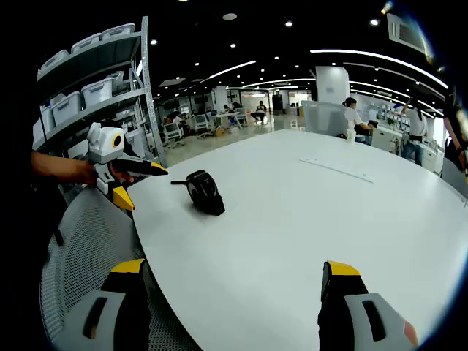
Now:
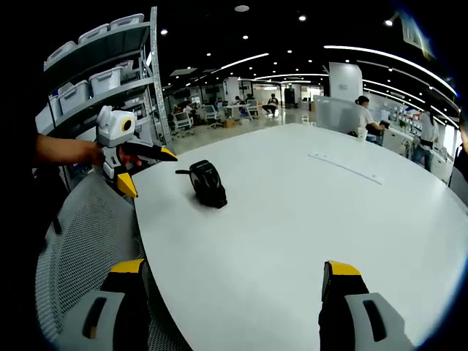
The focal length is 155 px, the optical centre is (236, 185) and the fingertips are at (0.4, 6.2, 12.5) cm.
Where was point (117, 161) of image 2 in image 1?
[110, 176]
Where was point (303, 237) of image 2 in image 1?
[299, 239]
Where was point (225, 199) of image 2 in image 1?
[222, 206]
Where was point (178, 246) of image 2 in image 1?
[180, 253]
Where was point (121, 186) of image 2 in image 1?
[117, 199]
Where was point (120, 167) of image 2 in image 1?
[114, 181]
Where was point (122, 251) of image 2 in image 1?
[124, 258]
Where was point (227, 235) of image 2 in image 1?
[227, 240]
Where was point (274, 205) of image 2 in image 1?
[270, 210]
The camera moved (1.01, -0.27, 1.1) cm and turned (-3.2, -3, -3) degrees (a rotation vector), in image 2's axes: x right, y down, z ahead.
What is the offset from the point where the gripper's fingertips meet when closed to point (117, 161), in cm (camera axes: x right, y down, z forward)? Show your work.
In image 1: (110, 176)
Lens distortion: too large to triangulate
Depth by eye ≈ 21.4 cm
Right of the camera ≈ -21.3 cm
Down from the camera ≈ -4.4 cm
Offset = (right, down, depth) − fingertips = (-21.3, -4.4, 21.4) − (0.4, 6.2, 12.5) = (-21.7, -10.6, 8.9) cm
Is that point where the fingertips would close? no
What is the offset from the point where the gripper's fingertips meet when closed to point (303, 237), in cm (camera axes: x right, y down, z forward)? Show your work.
In image 1: (299, 239)
Lens distortion: too large to triangulate
Depth by eye ≈ 23.2 cm
Right of the camera ≈ 11.1 cm
Down from the camera ≈ 8.6 cm
Offset = (right, down, depth) − fingertips = (11.1, 8.6, 23.2) − (0.4, 6.2, 12.5) = (10.7, 2.4, 10.7) cm
Is that point where the fingertips would close? no
